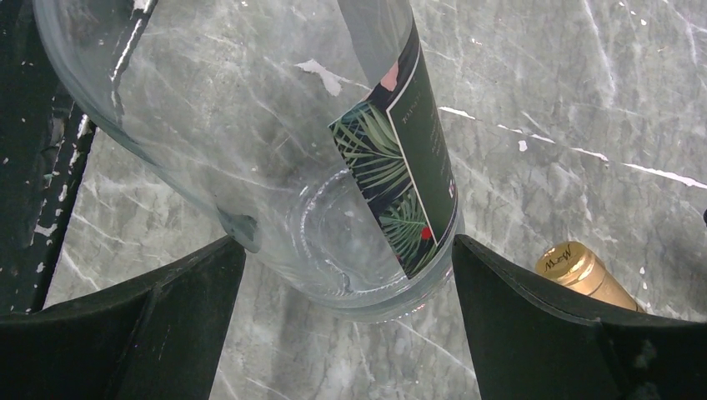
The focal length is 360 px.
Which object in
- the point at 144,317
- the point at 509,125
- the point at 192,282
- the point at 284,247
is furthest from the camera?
the point at 509,125

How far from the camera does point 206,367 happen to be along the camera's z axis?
0.374 feet

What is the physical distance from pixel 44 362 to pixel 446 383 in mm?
220

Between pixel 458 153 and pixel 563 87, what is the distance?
88mm

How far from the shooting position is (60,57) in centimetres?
20.2

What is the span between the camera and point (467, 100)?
0.768 feet

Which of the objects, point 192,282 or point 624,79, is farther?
point 624,79

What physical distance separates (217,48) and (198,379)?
7.11 inches

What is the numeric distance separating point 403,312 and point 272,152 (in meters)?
0.12

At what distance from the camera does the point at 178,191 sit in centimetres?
21.1

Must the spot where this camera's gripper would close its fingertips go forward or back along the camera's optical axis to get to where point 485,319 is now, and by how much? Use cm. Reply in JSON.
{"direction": "back", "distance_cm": 4.3}

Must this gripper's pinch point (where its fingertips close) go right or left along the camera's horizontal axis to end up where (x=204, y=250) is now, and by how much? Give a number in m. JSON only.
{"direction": "left", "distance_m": 0.047}

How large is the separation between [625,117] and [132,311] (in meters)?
0.30

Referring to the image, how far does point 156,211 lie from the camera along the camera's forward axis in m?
0.21

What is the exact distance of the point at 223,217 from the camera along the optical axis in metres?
0.21

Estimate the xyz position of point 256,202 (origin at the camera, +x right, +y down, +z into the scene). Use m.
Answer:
(-0.060, 0.002, 0.209)

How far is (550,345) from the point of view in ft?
0.23

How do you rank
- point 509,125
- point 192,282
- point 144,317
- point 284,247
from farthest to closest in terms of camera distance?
point 509,125 → point 284,247 → point 192,282 → point 144,317

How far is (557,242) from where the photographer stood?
0.786ft

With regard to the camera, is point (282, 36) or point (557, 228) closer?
point (282, 36)

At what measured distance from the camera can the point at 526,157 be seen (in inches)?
9.38

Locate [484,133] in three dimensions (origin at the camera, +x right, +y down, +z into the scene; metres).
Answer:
(0.081, -0.042, 0.235)

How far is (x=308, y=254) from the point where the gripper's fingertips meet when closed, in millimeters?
64

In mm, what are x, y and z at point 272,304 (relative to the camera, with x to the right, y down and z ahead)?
(-52, 64, 216)

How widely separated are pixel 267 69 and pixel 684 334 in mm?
219

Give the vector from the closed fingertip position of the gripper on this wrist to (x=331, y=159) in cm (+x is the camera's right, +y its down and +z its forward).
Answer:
(-1.1, -4.1, 6.1)

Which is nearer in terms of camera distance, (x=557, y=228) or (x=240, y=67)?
(x=240, y=67)
